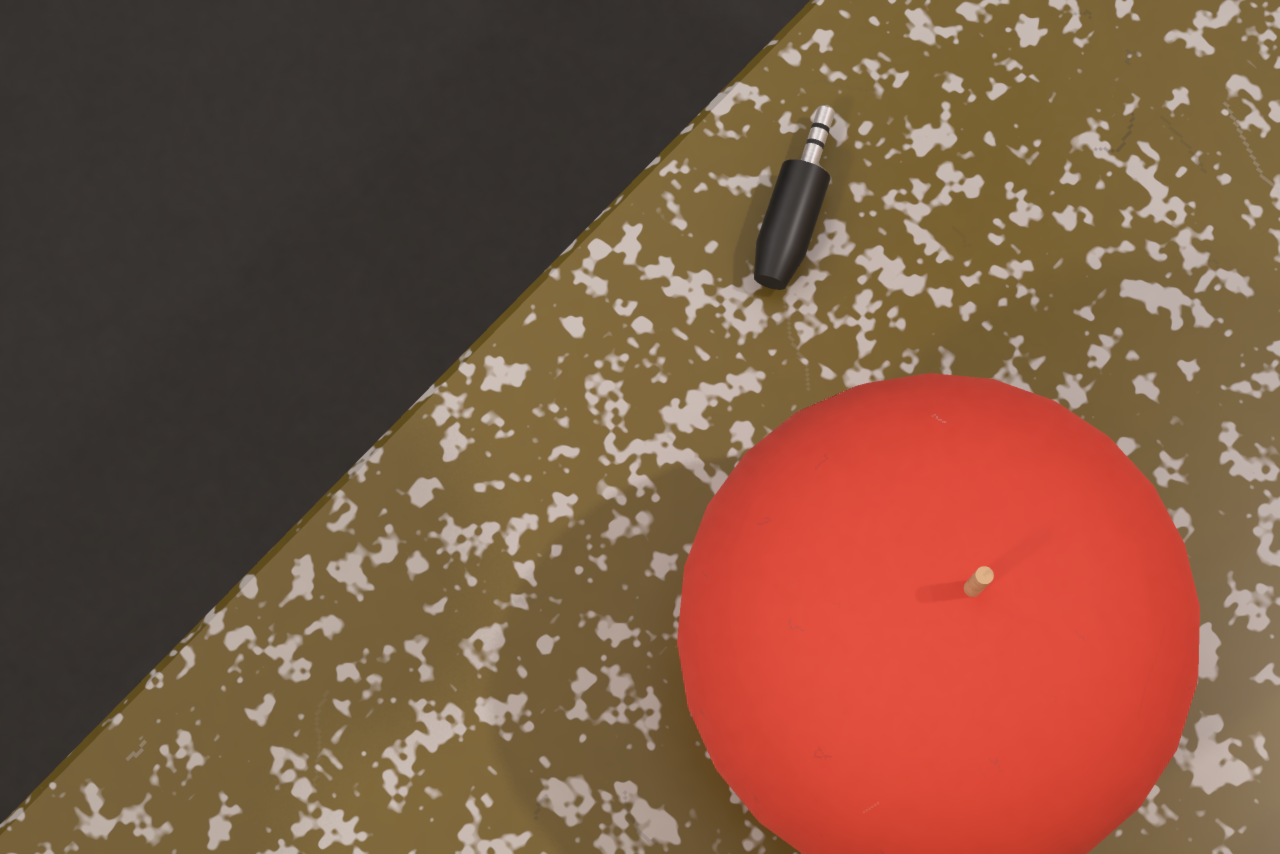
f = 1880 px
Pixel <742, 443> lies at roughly 0.354m from the camera.
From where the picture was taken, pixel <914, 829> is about 0.274m away.
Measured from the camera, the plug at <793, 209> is 0.355m away.
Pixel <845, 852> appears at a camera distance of 0.284m.
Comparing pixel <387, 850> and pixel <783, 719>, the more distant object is pixel <387, 850>.
